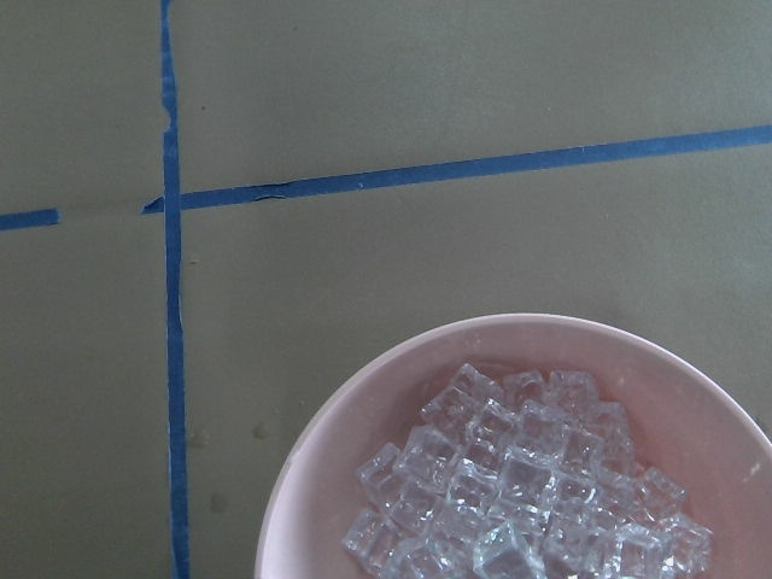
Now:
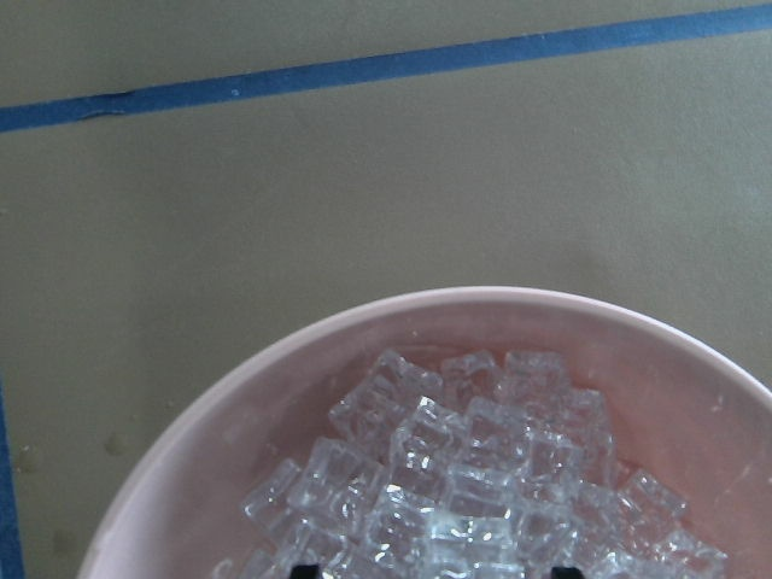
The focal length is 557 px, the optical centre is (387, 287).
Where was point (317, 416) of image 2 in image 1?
[412, 413]
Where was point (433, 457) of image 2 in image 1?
[496, 442]
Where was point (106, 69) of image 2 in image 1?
[274, 167]
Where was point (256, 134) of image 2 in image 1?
[373, 213]
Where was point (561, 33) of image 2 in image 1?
[597, 146]
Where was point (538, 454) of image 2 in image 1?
[572, 441]
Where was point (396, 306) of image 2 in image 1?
[478, 323]
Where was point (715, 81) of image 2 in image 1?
[716, 182]
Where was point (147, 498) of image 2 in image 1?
[319, 436]
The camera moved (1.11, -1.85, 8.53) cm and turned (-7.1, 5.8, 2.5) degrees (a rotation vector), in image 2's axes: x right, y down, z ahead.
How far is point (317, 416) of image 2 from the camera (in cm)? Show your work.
Match in image 1: (412, 413)
Lens distortion: small
Corrected for the turn = (412, 413) rotated by (7.1, -5.8, -2.5) degrees = (359, 342)
Disparity in y = 342 - 416 = -74 px
Pixels from centre = 342 - 287 = 55 px
Depth = (focal length * move down - pixels from centre * move ahead) / disparity = (557 * (-1.85) - 55 * 8.53) / (-74) = (-1030.45 - 469.15) / (-74) = -1499.6 / (-74) = 20.3 cm
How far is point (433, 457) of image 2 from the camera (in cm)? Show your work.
Match in image 1: (496, 442)
Lens distortion: small
Corrected for the turn = (496, 442) rotated by (7.1, -5.8, -2.5) degrees = (441, 365)
Disparity in y = 365 - 457 = -92 px
Pixels from centre = 365 - 287 = 78 px
Depth = (focal length * move down - pixels from centre * move ahead) / disparity = (557 * (-1.85) - 78 * 8.53) / (-92) = (-1030.45 - 665.34) / (-92) = -1695.79 / (-92) = 18.4 cm
